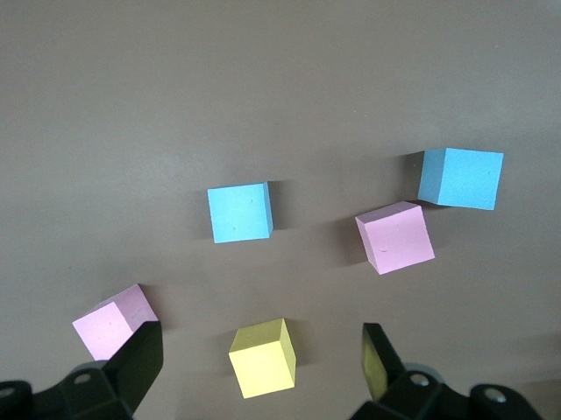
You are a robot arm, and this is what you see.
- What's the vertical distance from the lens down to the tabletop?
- About 41.8 cm
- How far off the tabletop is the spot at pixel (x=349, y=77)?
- About 0.0 cm
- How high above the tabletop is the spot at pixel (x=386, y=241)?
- About 5.9 cm
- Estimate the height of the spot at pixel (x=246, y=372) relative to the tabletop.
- About 6.1 cm
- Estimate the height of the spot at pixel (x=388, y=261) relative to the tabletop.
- About 5.9 cm
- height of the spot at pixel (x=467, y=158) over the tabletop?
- About 6.1 cm
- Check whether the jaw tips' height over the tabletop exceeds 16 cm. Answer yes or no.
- Yes
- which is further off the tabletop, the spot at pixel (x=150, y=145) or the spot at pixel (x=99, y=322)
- The spot at pixel (x=99, y=322)
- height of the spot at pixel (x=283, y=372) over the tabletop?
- About 6.1 cm
